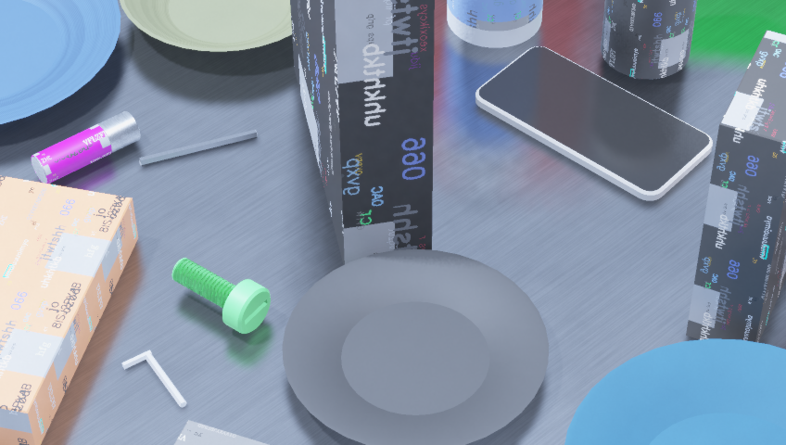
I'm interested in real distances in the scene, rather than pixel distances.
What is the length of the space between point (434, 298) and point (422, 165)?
85mm

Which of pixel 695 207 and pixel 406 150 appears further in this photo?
pixel 695 207

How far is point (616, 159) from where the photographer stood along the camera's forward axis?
1196 mm

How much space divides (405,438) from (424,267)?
132mm

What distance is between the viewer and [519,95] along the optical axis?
4.069 feet

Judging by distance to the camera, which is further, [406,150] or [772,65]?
[406,150]

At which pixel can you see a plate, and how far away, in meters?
(415, 349), 1.090 meters

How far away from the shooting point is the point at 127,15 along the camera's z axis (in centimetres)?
127.8

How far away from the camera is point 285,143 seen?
1222mm

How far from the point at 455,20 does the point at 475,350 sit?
295 mm

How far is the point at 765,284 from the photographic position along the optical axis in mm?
1044

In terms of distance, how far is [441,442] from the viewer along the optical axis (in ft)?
3.377

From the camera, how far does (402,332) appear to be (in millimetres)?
1099

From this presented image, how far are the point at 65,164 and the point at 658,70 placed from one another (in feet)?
1.311

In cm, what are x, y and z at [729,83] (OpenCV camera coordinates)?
(22.9, -9.4, 126.0)

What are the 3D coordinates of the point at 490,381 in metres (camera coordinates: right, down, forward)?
(0.056, 0.092, 1.069)

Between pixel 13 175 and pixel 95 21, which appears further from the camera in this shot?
pixel 95 21

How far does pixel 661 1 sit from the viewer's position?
47.53 inches
